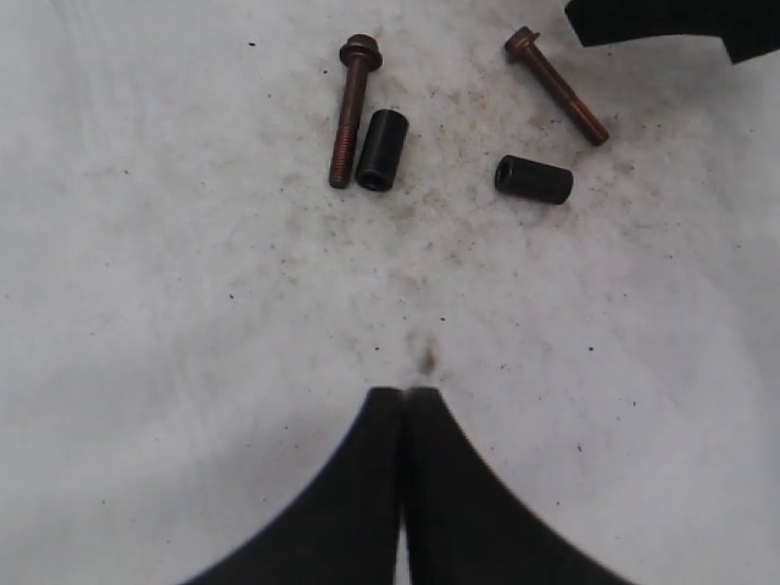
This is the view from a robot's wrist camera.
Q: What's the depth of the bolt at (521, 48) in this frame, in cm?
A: Roughly 31.9 centimetres from the viewpoint.
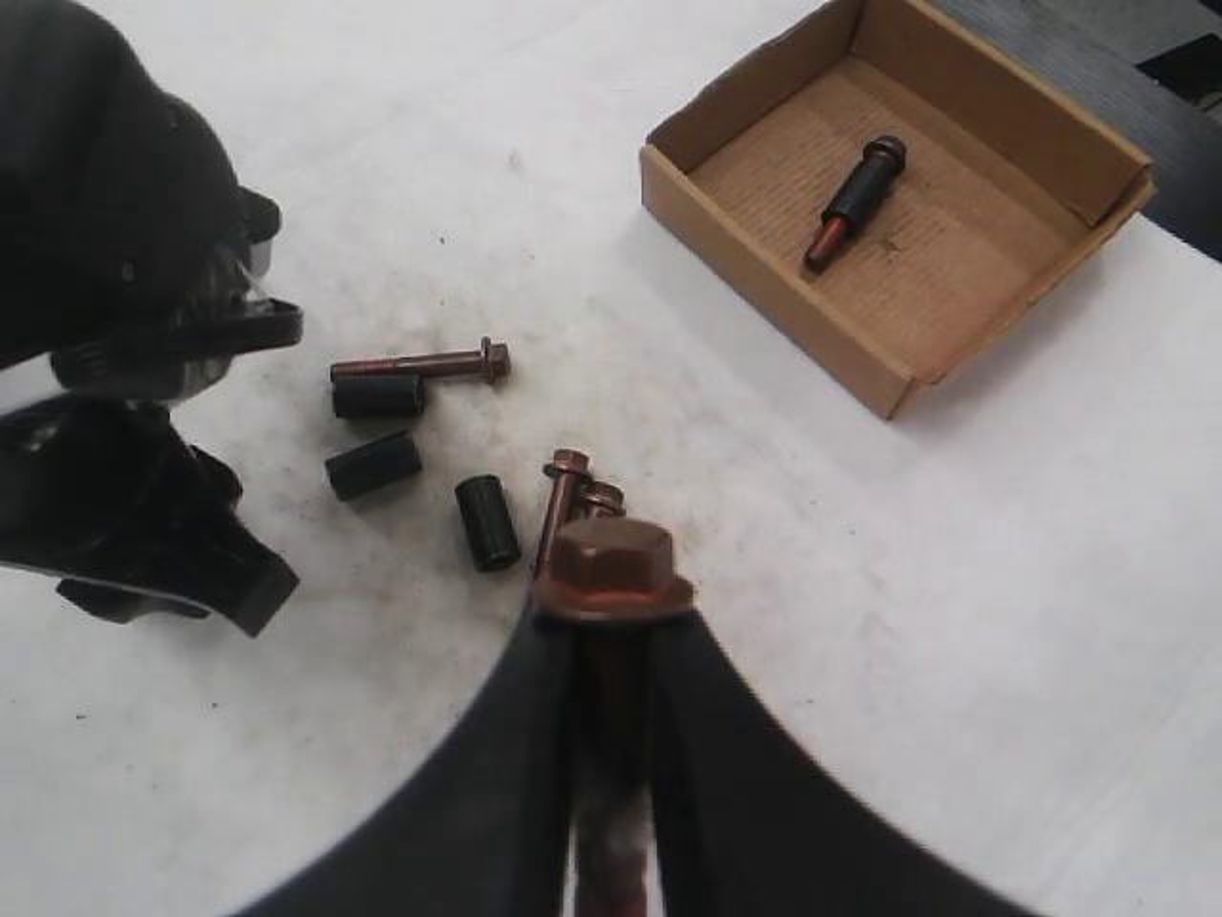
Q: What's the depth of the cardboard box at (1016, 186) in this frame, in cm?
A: Roughly 43.8 centimetres from the viewpoint.
